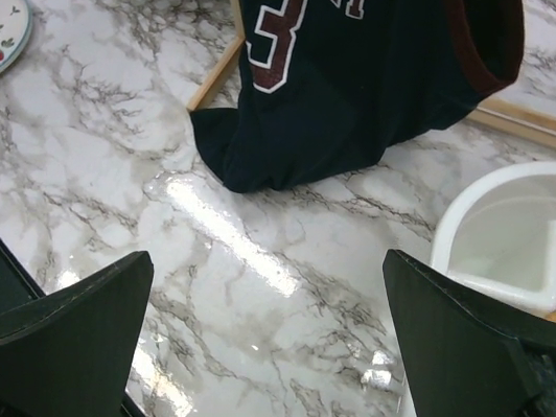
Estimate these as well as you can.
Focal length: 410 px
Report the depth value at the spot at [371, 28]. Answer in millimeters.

It's roughly 322 millimeters from the lens.

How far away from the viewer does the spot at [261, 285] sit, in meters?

Looks like 0.42 meters.

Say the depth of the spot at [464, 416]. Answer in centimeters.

Roughly 8 centimeters from the viewpoint.

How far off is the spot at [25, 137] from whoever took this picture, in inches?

I'd estimate 20 inches.

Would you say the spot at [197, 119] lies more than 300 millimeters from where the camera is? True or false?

true

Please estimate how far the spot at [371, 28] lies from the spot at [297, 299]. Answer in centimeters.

Somewhere around 26 centimeters.

